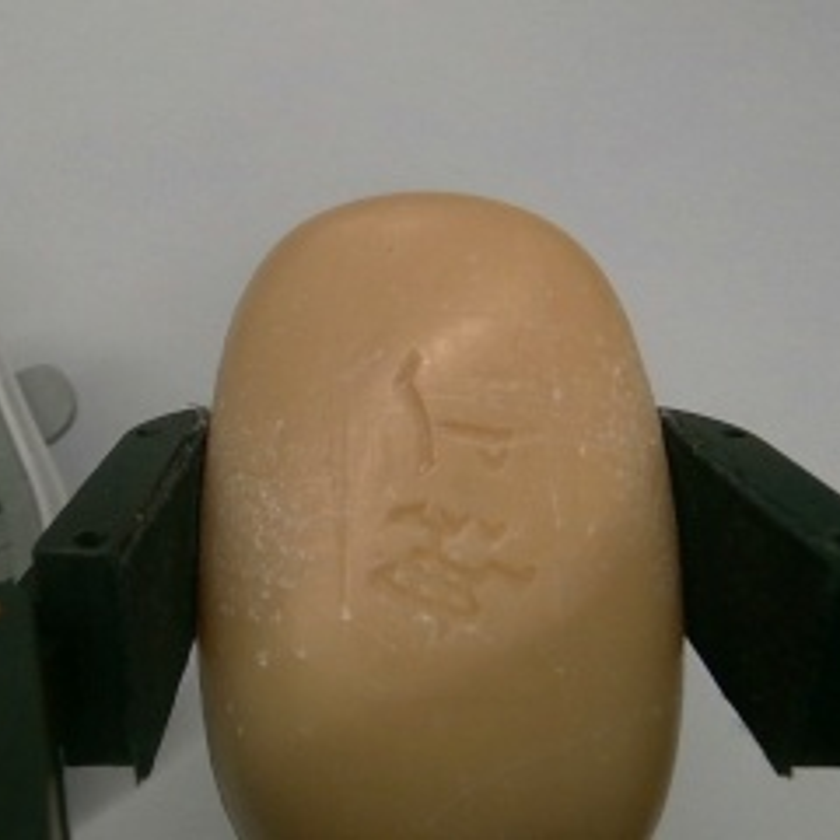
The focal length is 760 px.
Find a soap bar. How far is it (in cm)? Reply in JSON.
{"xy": [439, 565], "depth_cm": 7.4}
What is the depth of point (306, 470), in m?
0.079
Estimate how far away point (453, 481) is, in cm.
7.6
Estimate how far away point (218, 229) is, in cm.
24.4
